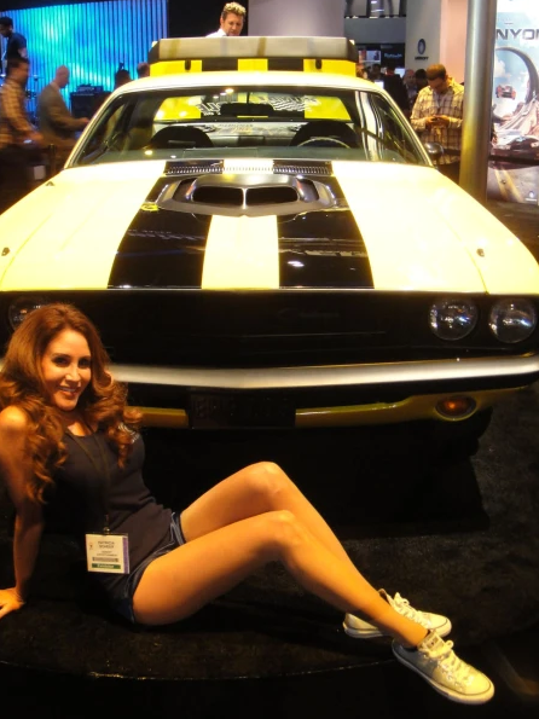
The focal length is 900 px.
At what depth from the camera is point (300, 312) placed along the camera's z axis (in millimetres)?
2417

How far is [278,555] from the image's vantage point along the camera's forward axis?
204 centimetres

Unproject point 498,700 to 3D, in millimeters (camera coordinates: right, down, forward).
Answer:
(538, 801, 2160)

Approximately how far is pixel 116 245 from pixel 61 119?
414 cm

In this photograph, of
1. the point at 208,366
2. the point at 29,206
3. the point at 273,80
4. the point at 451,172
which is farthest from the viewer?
the point at 451,172

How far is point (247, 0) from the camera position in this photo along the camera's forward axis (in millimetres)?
13129

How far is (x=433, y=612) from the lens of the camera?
7.85 feet

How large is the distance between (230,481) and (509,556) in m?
0.94

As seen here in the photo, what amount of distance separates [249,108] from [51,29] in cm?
1374

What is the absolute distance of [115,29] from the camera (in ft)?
48.7

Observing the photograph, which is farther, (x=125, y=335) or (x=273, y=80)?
(x=273, y=80)

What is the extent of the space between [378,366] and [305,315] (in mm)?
247

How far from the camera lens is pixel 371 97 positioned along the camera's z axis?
3.94 metres

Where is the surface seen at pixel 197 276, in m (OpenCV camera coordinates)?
(-0.19, -0.23, 2.44)

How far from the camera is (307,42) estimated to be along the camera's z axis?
14.4 feet

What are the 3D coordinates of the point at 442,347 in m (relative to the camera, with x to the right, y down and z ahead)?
(0.48, -0.03, 2.51)

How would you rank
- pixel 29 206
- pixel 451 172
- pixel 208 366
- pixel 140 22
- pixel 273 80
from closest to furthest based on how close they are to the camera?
1. pixel 208 366
2. pixel 29 206
3. pixel 273 80
4. pixel 451 172
5. pixel 140 22

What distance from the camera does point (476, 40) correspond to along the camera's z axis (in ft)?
22.3

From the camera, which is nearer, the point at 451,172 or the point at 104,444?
the point at 104,444

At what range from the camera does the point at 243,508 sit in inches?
87.3

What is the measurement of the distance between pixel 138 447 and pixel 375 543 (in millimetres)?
885

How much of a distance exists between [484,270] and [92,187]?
1503mm

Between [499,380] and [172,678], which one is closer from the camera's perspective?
[172,678]
